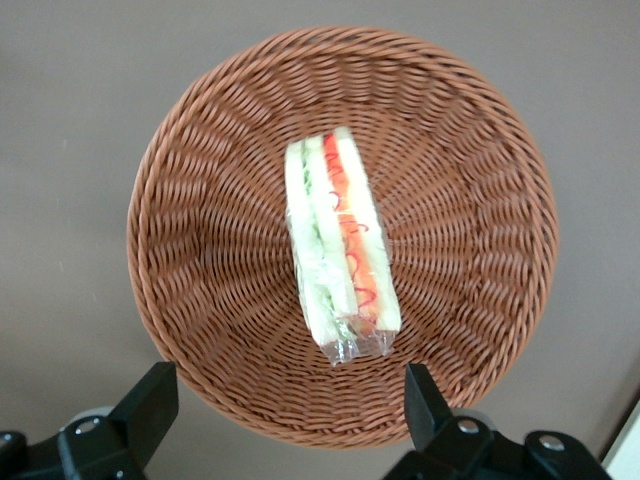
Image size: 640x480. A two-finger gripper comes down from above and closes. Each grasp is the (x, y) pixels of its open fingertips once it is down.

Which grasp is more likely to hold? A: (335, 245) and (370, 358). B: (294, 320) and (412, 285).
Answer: B

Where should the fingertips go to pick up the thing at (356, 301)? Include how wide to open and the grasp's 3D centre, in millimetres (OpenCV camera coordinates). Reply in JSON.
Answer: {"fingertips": [[284, 302], [414, 265]], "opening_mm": 76, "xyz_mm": [15, 22, 218]}

